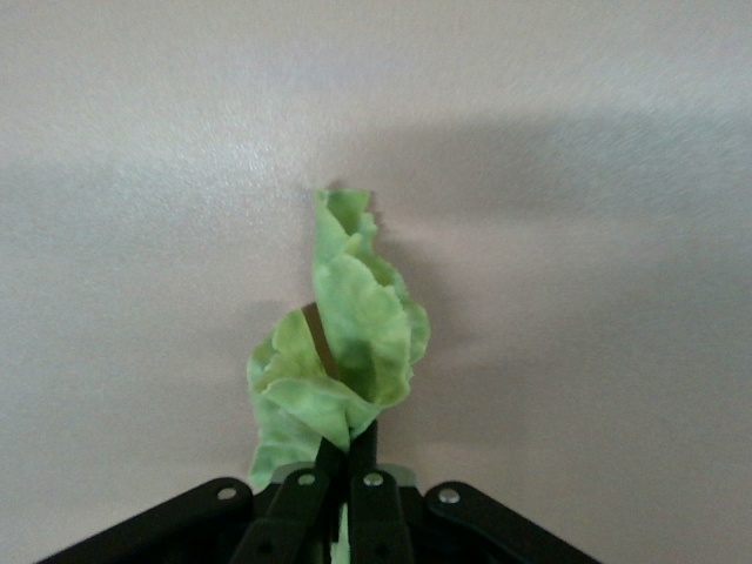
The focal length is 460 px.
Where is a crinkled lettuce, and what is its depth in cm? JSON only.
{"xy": [374, 326], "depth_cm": 14.0}
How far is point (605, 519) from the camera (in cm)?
18.5
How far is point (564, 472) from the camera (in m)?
0.180
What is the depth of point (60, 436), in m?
0.188
